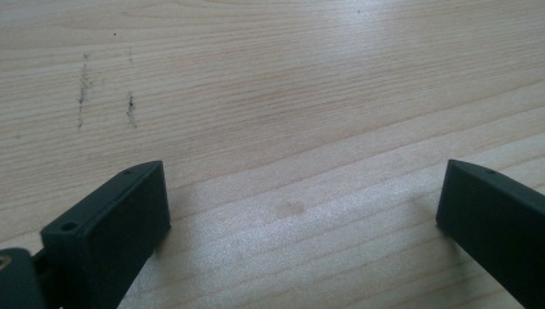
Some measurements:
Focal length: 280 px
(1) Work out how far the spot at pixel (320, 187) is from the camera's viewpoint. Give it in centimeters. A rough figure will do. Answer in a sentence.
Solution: The distance between the lens and the spot at pixel (320, 187) is 10 centimeters.
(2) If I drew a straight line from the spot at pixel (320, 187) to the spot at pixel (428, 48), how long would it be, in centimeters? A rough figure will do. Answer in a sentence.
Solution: The direct distance between the spot at pixel (320, 187) and the spot at pixel (428, 48) works out to 9 centimeters.
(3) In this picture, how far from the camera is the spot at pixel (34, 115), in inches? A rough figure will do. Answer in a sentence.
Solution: The spot at pixel (34, 115) is at a depth of 5 inches.
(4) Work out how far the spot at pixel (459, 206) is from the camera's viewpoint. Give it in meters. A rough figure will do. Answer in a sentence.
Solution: The z-distance from the camera to the spot at pixel (459, 206) is 0.08 meters.
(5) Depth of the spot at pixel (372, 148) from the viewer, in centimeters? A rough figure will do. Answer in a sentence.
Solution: The distance from the camera to the spot at pixel (372, 148) is 11 centimeters.
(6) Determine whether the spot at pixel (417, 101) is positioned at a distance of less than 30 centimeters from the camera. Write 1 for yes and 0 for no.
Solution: 1
